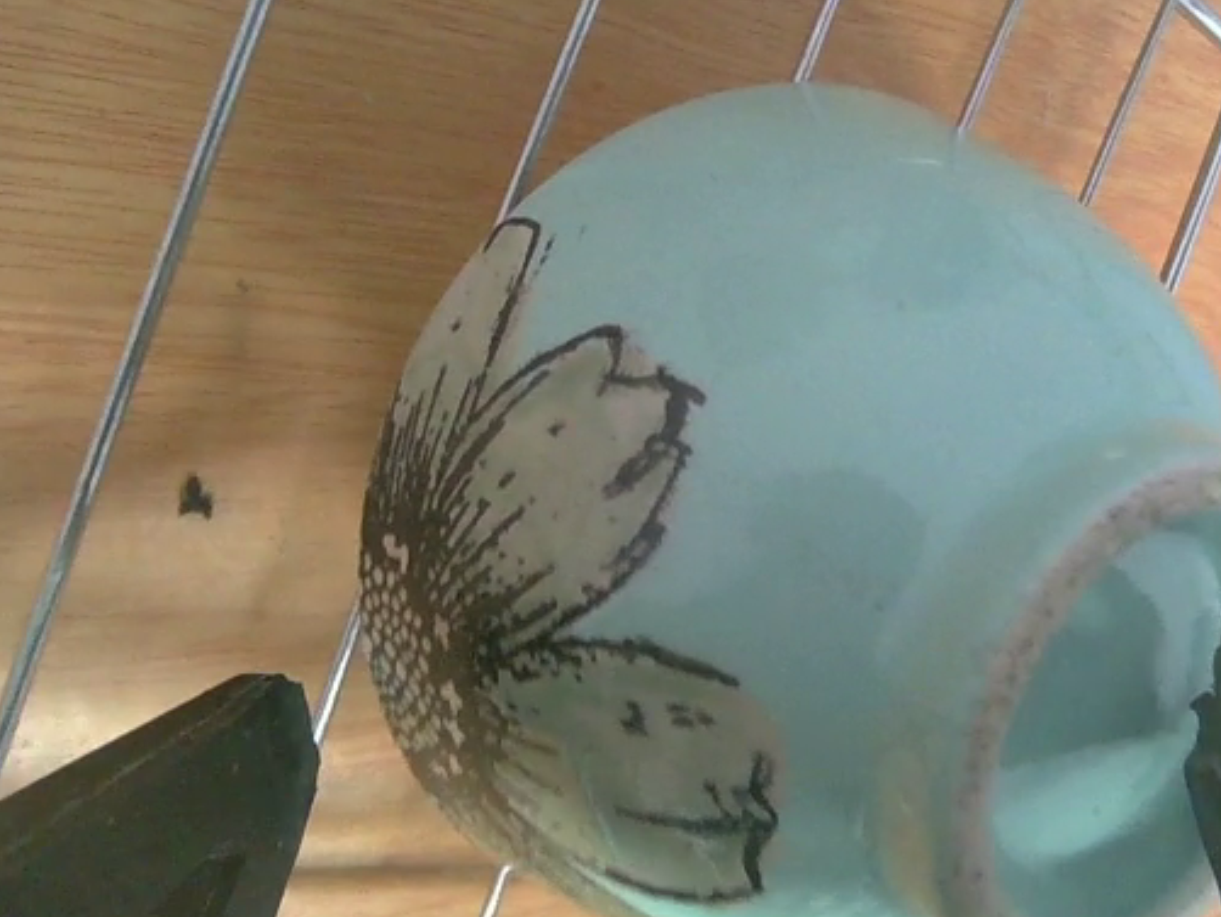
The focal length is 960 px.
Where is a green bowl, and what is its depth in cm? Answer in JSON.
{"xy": [801, 524], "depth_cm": 8.0}
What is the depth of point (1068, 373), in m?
0.086
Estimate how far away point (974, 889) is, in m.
0.077
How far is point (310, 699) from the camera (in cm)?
13.6
